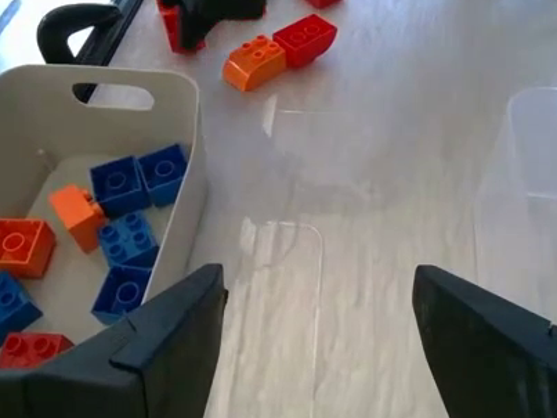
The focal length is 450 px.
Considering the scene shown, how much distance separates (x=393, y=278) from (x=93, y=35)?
0.349 metres

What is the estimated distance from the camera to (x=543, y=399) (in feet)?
0.203

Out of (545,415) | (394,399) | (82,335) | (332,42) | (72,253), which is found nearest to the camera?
(545,415)

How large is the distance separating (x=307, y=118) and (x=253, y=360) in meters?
0.196

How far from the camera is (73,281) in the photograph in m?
0.281

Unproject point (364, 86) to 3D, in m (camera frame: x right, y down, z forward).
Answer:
(0.072, -0.103, 0.380)

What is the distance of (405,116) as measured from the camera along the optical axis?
35.8 cm

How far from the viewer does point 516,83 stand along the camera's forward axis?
1.228ft

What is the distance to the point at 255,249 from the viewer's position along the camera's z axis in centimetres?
29.4

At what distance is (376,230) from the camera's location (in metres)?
0.299

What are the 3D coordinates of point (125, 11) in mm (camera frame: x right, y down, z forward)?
(-153, -196, 440)

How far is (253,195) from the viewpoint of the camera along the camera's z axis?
320mm

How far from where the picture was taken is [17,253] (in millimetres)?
267

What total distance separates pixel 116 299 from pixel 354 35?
317 mm

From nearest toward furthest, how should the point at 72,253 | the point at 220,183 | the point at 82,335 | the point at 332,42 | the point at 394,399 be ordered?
the point at 394,399 → the point at 82,335 → the point at 72,253 → the point at 220,183 → the point at 332,42

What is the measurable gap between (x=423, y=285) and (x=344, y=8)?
0.405 metres

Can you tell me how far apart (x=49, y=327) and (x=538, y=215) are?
1.052 ft

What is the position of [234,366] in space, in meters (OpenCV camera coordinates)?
(-0.025, 0.089, 0.252)

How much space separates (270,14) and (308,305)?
0.305 meters

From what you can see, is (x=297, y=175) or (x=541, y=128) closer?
(x=541, y=128)

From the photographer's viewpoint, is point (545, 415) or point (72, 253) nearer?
point (545, 415)

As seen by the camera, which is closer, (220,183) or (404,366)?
(404,366)

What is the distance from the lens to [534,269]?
0.279 meters
